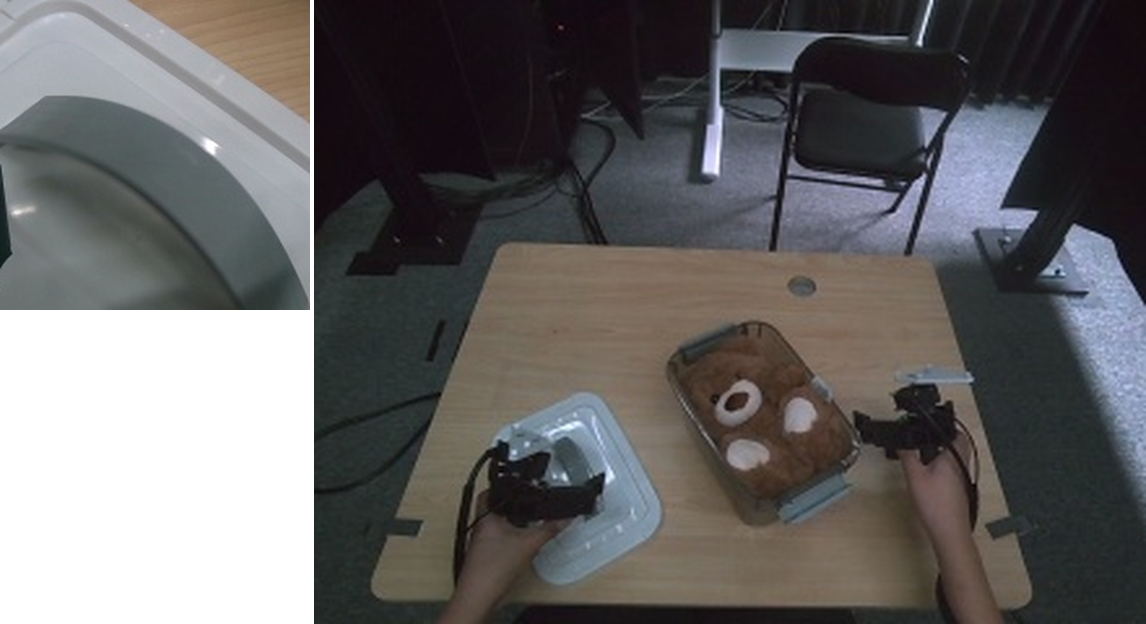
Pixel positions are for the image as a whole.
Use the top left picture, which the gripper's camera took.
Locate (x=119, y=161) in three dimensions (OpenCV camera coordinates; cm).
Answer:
(-1.0, 0.2, 10.0)

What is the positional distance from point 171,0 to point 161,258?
132 millimetres

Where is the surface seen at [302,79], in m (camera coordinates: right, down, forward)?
(0.072, -0.037, 0.187)

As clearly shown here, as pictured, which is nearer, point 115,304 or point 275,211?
point 115,304

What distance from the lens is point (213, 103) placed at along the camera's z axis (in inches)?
6.71

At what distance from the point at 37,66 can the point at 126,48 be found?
42 millimetres

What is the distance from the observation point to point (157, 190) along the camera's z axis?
0.323ft

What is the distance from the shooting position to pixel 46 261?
0.129 metres

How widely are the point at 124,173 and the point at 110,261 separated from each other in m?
0.048

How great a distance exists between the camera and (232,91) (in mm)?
175

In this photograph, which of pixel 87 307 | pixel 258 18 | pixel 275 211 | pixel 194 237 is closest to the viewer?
pixel 194 237

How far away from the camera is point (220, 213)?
10.0cm

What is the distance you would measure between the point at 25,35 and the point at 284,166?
5.08 inches

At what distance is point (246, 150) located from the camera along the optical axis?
6.38 inches

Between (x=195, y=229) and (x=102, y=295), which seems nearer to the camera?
(x=195, y=229)

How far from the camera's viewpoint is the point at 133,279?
0.131 metres

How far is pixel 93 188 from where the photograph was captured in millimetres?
141
